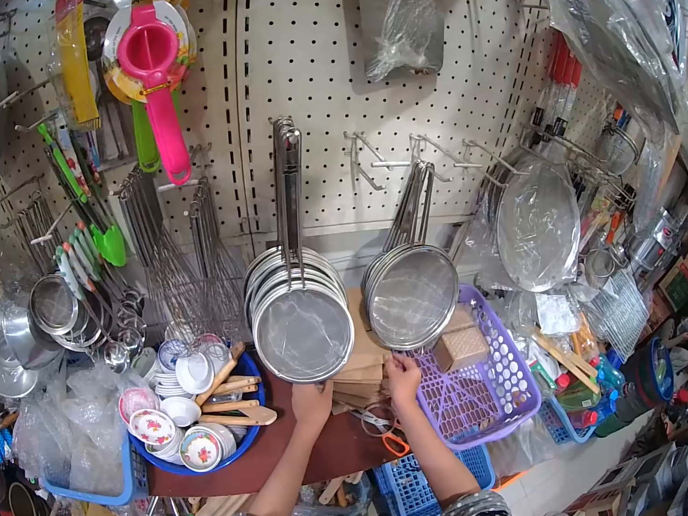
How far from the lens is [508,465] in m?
0.813

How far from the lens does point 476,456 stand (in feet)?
2.805

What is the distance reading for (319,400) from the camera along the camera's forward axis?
47.4 centimetres

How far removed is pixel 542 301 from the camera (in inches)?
32.38

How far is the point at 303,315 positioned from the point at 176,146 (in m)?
0.334

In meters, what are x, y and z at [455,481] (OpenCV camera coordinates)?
(0.180, 0.355, 0.343)

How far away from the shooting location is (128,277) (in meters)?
0.567

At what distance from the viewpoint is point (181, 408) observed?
0.466m

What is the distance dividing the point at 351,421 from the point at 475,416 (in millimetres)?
335

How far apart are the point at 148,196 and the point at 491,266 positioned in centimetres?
64.3

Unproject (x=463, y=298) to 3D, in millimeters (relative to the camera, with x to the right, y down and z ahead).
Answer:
(359, 119, 824)

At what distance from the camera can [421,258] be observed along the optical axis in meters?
0.596

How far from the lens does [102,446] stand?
0.382 meters

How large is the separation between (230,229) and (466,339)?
0.658 metres

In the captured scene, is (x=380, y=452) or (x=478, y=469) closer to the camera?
(x=380, y=452)

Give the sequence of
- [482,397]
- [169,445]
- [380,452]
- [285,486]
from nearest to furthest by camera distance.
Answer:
[285,486], [169,445], [380,452], [482,397]

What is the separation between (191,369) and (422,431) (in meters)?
0.438

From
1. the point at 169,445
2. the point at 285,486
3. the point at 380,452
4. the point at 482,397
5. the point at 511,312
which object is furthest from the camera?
the point at 511,312

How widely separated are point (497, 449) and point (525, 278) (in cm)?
83.7

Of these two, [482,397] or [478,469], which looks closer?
[482,397]

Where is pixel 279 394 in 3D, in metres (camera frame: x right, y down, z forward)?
(-0.160, 0.338, 0.662)

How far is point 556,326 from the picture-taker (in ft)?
2.488

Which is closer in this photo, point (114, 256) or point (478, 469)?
point (114, 256)
